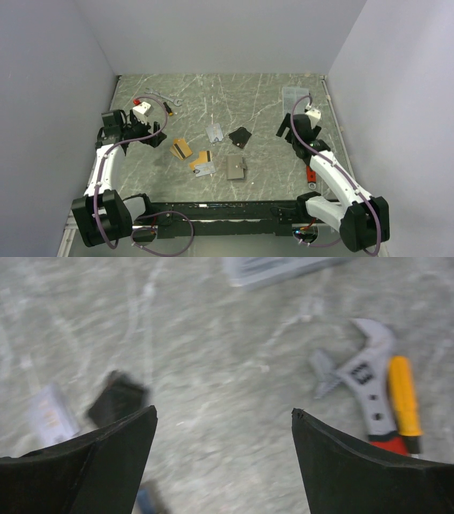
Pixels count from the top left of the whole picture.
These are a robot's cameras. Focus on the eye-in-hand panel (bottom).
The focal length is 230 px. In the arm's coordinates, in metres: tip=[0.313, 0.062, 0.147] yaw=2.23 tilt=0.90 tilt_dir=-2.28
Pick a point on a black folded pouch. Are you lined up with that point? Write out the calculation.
Black folded pouch: at (118, 398)
Where the gripper would land, going straight down: (255, 399)
Gap right in the picture ~ -0.187 m
Gap up in the picture ~ 0.001 m
Picture right, in the arm's axes = (cos(yaw), sin(yaw)) = (cos(2.23), sin(2.23)) = (-0.612, 0.790)
Picture up, in the arm's axes = (-sin(yaw), cos(yaw)) = (-0.790, -0.612)
Move = gap right * picture right + gap up * picture up = -0.187 * (-0.612, 0.790) + 0.001 * (-0.790, -0.612) = (0.114, -0.148) m
Target = tip + move = (0.313, 0.062) + (0.114, -0.148) = (0.427, -0.086) m
Distance to move = sqrt(0.114**2 + (-0.148)**2) = 0.187 m
Lined up (within 0.02 m)? 0.187 >= 0.02, so no
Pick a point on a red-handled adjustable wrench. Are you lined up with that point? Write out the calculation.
Red-handled adjustable wrench: at (359, 380)
Where the gripper would land, going straight down: (255, 399)
Gap right in the picture ~ 0.112 m
Gap up in the picture ~ 0.022 m
Picture right, in the arm's axes = (cos(yaw), sin(yaw)) = (cos(2.23), sin(2.23)) = (-0.612, 0.790)
Picture up, in the arm's axes = (-sin(yaw), cos(yaw)) = (-0.790, -0.612)
Move = gap right * picture right + gap up * picture up = 0.112 * (-0.612, 0.790) + 0.022 * (-0.790, -0.612) = (-0.086, 0.075) m
Target = tip + move = (0.313, 0.062) + (-0.086, 0.075) = (0.227, 0.137) m
Distance to move = sqrt((-0.086)**2 + 0.075**2) = 0.114 m
Lined up (within 0.02 m)? 0.114 >= 0.02, so no
